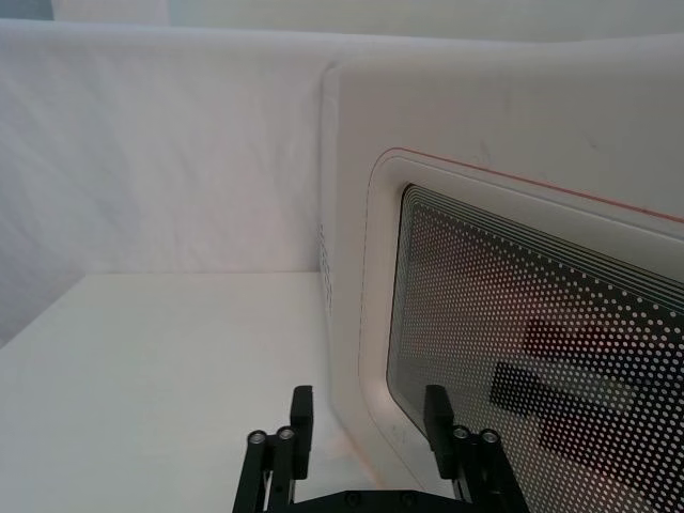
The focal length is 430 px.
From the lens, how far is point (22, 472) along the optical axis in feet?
0.913

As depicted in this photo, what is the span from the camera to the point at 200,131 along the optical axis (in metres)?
0.496

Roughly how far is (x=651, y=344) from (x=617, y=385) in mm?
19

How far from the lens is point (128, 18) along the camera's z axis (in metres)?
0.531

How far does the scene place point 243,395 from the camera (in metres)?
0.356

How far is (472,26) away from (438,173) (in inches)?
20.58

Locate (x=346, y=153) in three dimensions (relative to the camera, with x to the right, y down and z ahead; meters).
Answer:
(0.000, -0.057, 0.233)

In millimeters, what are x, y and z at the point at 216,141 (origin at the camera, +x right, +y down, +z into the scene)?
(-154, -137, 502)

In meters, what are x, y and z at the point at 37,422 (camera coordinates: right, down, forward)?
(-0.233, 0.125, 0.317)

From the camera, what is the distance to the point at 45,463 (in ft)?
0.938

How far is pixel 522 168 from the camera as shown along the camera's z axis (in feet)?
0.459

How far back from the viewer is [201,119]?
490 millimetres

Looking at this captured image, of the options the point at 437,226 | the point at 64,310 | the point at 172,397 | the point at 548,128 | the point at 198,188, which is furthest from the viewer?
the point at 198,188

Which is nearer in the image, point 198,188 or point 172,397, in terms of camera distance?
point 172,397

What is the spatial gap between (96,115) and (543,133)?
500 millimetres

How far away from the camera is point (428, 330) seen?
220mm

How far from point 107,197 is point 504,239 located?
50.1cm

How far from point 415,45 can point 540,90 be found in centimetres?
41.7

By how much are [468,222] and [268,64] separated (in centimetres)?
38.4

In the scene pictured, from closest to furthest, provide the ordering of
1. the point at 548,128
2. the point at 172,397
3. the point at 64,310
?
the point at 548,128
the point at 172,397
the point at 64,310

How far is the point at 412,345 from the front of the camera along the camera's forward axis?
237mm

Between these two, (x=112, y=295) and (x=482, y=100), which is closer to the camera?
(x=482, y=100)
